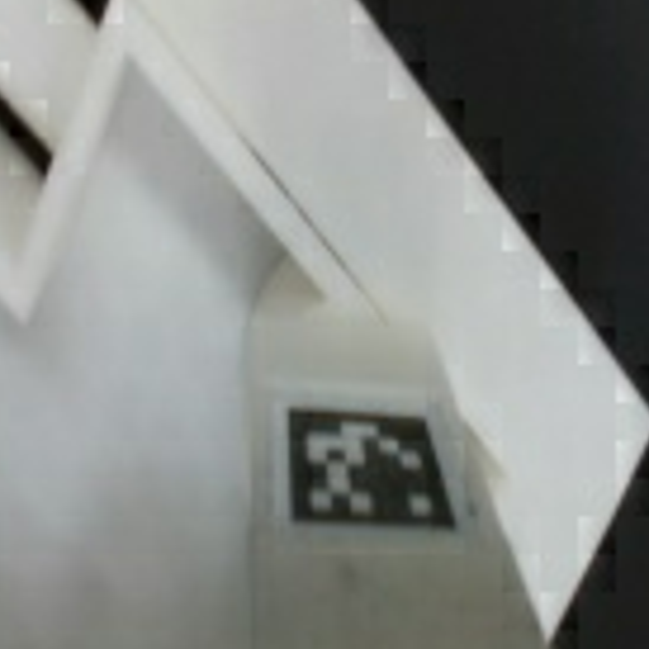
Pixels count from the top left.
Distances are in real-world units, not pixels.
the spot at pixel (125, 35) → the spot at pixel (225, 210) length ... 0.037 m
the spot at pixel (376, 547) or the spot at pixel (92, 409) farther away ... the spot at pixel (92, 409)
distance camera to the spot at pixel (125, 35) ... 0.119 m
